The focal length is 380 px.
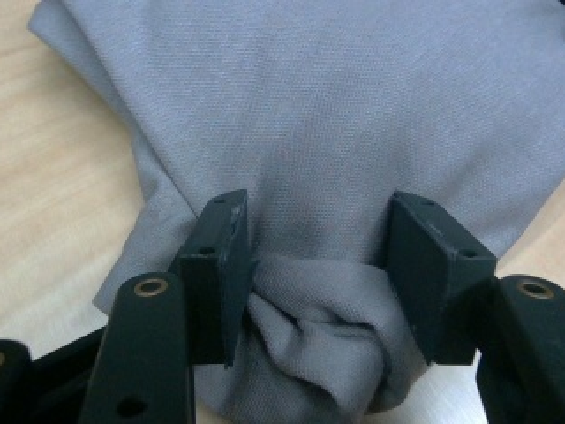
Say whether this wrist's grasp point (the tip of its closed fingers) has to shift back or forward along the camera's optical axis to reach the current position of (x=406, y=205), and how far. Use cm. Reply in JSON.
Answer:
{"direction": "back", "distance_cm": 2.4}

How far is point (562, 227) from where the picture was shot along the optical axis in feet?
0.403

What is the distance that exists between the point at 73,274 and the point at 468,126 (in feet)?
0.371

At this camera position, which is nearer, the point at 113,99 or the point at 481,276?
the point at 481,276

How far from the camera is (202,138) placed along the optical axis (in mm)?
98

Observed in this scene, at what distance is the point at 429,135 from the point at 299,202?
37 mm

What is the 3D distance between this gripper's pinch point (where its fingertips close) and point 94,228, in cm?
6.7

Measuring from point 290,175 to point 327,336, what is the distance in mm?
39

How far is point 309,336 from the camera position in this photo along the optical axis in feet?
0.279

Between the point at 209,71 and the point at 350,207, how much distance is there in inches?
1.98

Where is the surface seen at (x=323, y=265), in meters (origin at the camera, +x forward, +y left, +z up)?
(0.093, -0.010, -0.013)

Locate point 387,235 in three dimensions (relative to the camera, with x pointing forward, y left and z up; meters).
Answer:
(0.097, -0.027, -0.006)

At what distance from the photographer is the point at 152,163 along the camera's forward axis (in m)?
0.101

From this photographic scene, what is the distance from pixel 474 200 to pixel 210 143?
70 millimetres

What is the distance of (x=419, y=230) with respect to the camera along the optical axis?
8.1cm

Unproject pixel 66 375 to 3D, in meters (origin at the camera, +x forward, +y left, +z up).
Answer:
(0.063, 0.036, -0.027)

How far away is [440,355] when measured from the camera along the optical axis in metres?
0.074

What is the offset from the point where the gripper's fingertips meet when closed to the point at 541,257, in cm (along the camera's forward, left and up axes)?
(0.2, -6.7, -0.7)

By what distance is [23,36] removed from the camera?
0.499ft

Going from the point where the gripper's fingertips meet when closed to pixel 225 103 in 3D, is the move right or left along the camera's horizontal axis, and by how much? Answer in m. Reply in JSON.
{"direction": "left", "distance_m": 0.025}

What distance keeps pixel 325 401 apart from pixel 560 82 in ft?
0.334

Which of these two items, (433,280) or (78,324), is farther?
(78,324)

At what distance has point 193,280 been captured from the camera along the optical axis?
7.0 centimetres

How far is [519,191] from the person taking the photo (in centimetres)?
9.8
